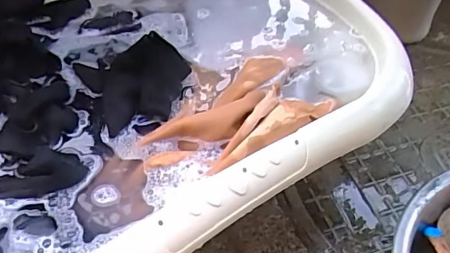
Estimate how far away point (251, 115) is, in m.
0.56
